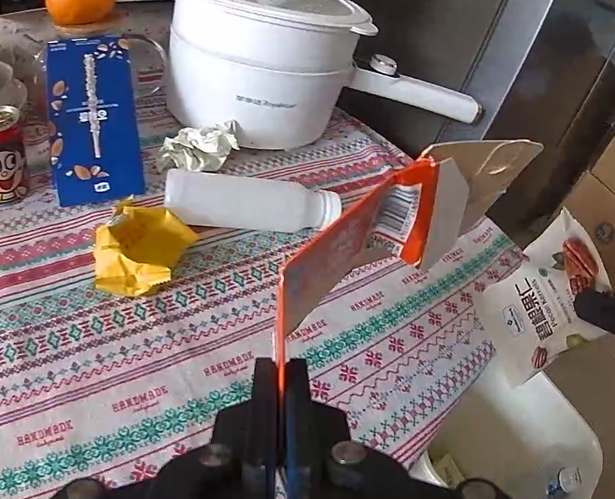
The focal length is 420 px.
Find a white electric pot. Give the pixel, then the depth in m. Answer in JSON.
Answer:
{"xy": [264, 63], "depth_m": 0.384}

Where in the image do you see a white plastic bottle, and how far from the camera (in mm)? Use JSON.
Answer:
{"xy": [244, 202], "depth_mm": 360}

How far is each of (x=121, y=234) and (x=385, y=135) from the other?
1.825 ft

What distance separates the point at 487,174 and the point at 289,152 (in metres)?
0.36

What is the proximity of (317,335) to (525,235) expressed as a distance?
1.05 m

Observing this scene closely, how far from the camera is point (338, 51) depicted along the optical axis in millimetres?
406

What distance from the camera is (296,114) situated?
1.452 ft

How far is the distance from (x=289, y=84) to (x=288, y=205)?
0.13 m

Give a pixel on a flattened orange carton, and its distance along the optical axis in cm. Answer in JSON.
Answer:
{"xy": [353, 240], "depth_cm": 13.4}

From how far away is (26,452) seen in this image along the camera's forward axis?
0.19m

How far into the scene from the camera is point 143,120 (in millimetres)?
466

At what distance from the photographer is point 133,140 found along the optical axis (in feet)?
1.22

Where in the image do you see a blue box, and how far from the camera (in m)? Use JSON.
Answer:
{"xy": [93, 117], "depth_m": 0.350}

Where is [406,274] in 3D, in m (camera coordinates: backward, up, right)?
(-0.407, -0.024, 0.098)

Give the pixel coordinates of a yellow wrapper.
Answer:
[138, 253]

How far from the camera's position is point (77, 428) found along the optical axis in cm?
21.8

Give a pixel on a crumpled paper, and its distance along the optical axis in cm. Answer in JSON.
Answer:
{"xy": [199, 148], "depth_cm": 39.5}

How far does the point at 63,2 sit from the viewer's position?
32.0 cm

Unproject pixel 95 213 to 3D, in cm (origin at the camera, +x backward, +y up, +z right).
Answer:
(-34.6, 3.4, -19.1)

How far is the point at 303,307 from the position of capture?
0.12 metres

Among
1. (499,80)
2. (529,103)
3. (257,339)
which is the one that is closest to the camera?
(257,339)

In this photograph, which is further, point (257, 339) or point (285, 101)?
point (285, 101)

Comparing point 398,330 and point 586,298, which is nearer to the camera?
point 586,298
